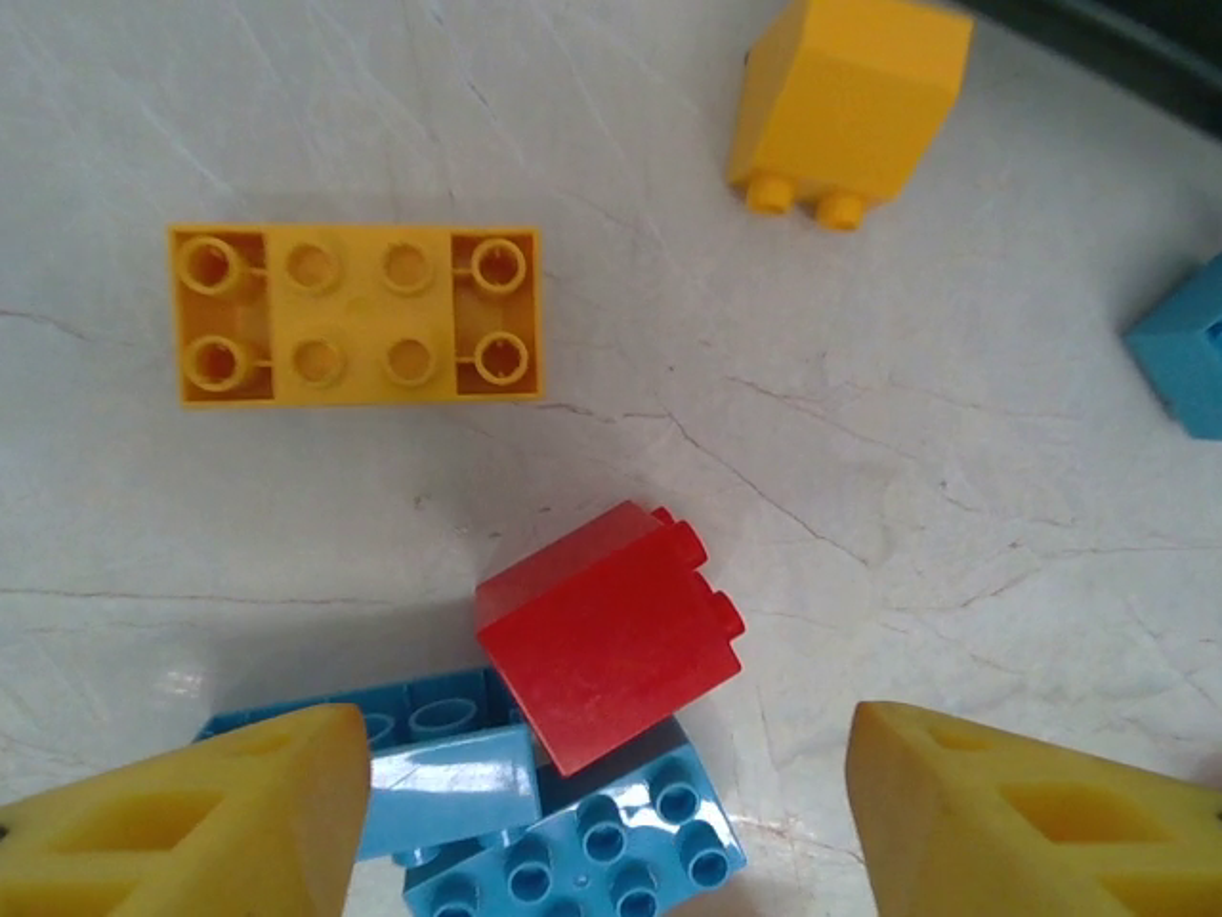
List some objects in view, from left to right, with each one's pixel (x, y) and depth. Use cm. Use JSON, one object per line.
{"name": "yellow toy block", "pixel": [268, 316], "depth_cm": 13.1}
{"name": "blue toy block", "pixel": [453, 757], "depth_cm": 13.0}
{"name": "red toy block", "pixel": [610, 629], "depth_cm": 13.2}
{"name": "blue toy block", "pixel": [644, 830], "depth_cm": 15.0}
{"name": "yellow toy block", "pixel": [842, 100], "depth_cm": 13.4}
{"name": "blue toy block", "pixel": [1179, 346], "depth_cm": 16.4}

